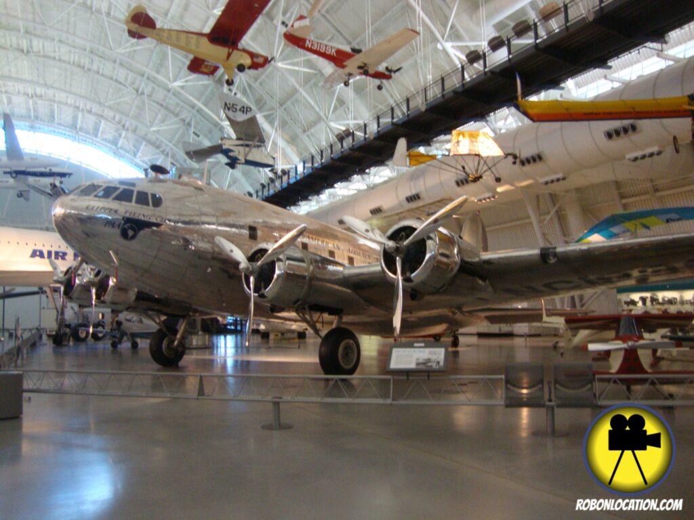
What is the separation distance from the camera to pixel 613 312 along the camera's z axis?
26984mm

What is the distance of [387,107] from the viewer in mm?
31703

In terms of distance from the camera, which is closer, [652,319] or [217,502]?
[217,502]

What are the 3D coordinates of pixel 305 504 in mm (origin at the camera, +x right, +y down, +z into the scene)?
(-305, 1822, 3691)

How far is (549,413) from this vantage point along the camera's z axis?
227 inches

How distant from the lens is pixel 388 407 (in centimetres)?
778

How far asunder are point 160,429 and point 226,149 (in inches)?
1013

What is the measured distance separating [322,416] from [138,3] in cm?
3320

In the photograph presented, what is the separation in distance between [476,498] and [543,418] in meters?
3.36

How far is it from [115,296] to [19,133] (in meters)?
47.0

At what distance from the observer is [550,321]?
14.9 meters

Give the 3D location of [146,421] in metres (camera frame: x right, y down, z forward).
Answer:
(-2.77, 2.24, 6.88)

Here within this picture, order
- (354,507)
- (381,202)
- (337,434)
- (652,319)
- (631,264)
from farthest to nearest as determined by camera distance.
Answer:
(381,202)
(652,319)
(631,264)
(337,434)
(354,507)

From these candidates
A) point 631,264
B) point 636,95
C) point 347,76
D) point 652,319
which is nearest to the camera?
point 631,264

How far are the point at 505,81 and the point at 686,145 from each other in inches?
277

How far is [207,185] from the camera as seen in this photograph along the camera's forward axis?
11289 millimetres

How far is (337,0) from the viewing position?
88.5 feet

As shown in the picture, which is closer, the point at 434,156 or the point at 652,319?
the point at 652,319

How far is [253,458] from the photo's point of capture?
493 cm

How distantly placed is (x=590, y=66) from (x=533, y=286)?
12304 mm

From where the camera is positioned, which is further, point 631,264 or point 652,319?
point 652,319

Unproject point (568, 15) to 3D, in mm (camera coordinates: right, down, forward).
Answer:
(8341, -9207, 18656)

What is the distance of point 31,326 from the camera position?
47906mm
